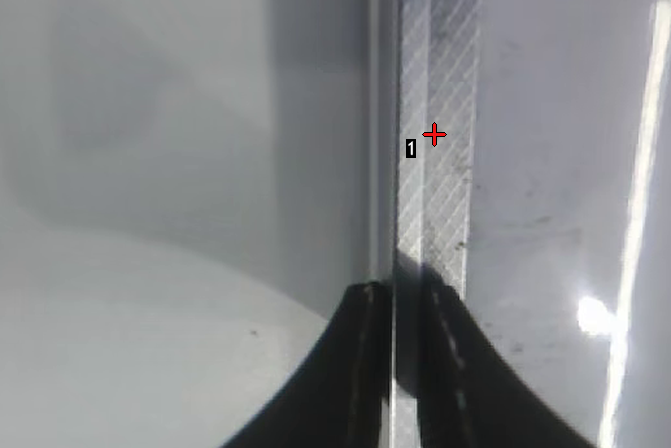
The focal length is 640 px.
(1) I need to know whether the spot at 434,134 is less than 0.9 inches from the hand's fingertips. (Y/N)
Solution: N.
